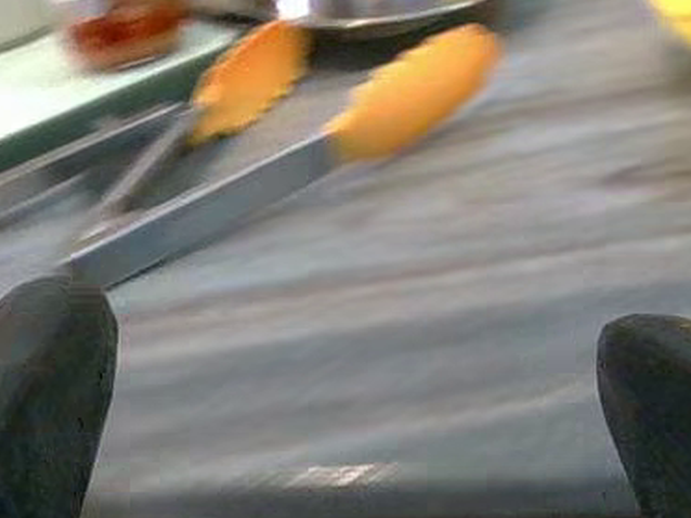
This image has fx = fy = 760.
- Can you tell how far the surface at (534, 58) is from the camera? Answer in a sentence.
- I'd estimate 33.0 centimetres.
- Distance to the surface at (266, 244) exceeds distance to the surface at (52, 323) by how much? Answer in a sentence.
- My estimate is 16.3 centimetres.
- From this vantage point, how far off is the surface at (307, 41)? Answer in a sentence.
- Its depth is about 40.3 centimetres.
